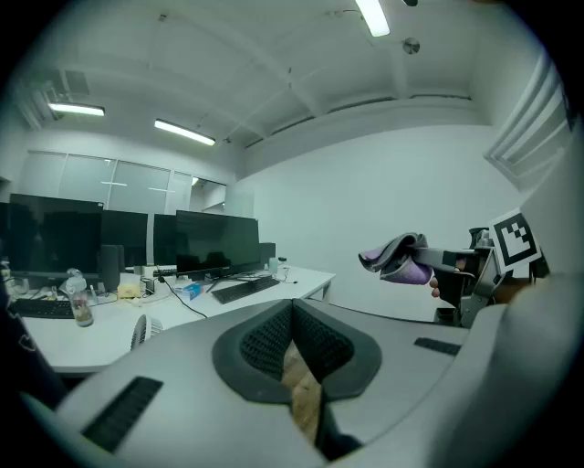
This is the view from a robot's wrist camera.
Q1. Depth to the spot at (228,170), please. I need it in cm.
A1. Somewhere near 345.1 cm.

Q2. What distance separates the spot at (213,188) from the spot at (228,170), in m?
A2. About 0.646 m, straight-line.

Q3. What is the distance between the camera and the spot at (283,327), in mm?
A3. The spot at (283,327) sits about 91 mm away.

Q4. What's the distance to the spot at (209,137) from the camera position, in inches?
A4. Around 86.6 in.

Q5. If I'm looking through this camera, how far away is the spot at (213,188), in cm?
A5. The camera is 336.6 cm from the spot at (213,188).

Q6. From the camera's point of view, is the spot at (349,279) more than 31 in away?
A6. Yes

